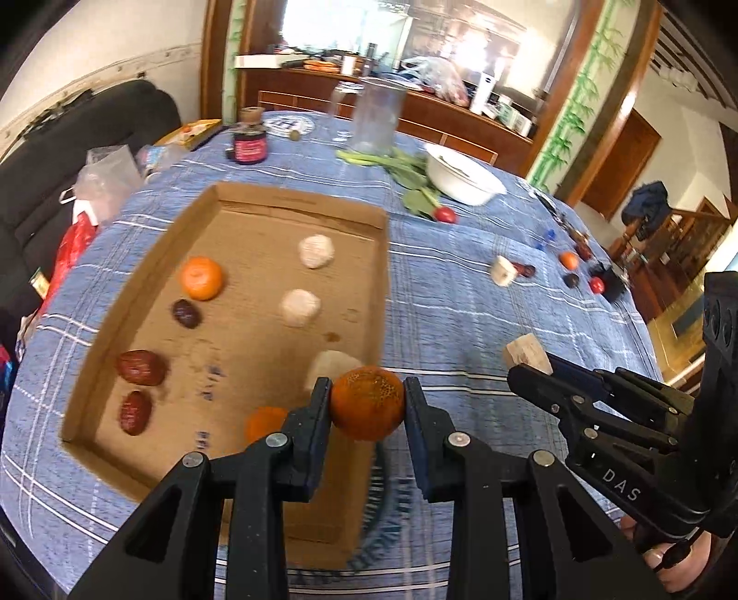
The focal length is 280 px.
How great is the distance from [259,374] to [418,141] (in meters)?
0.595

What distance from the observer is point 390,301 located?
0.264m

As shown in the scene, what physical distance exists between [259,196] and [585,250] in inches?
22.80

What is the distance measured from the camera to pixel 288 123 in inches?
18.81

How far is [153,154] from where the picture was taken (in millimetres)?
637

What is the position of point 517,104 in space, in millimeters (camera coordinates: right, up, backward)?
(593, 820, -784)

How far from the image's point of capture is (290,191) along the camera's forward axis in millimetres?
275

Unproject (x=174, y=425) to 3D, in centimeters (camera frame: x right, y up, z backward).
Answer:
(-13.3, -7.9, -15.0)

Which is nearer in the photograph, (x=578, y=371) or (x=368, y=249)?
(x=578, y=371)

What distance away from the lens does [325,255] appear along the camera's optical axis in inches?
9.85

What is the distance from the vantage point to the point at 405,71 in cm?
80.7

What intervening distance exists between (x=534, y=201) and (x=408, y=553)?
677mm

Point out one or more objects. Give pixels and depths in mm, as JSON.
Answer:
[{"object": "cardboard tray", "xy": [295, 203], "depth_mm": 284}]

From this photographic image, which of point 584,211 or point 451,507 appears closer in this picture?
point 451,507

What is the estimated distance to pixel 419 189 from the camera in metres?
0.412

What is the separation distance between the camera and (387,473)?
170 millimetres

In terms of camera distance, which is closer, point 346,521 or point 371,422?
point 371,422

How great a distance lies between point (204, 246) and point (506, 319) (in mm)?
332
